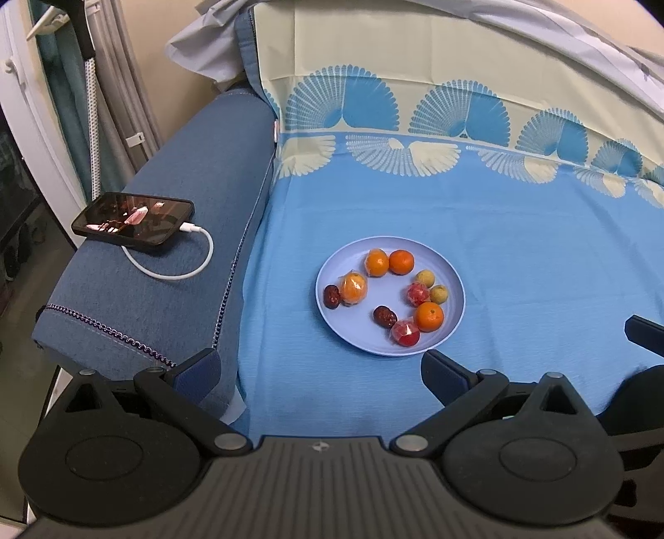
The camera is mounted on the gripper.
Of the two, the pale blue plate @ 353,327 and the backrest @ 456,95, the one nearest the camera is the pale blue plate.
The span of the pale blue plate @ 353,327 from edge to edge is 20 cm.
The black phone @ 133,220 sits 29 cm from the camera.
